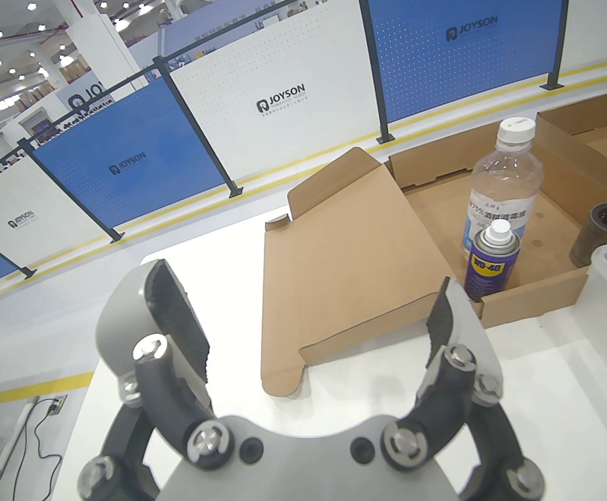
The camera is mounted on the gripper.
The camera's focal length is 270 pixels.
1. Depth-wise, the spot at pixel (301, 393) or the spot at pixel (40, 434): which comes first?
spot at pixel (301, 393)
2. the spot at pixel (227, 147) further than 380 cm from cam
True or false?
False
3. Along the viewing direction, how far away is the spot at pixel (307, 25), in cm?
184
